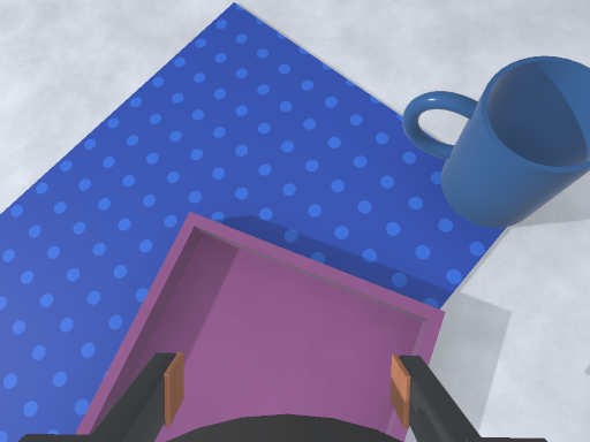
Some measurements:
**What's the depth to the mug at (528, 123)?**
Its depth is about 264 mm.

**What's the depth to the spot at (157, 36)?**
Its depth is about 363 mm.

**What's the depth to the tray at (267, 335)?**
Its depth is about 269 mm.

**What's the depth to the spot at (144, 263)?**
Its depth is about 296 mm.

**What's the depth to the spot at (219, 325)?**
Its depth is about 274 mm.

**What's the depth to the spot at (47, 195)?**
Its depth is about 322 mm.

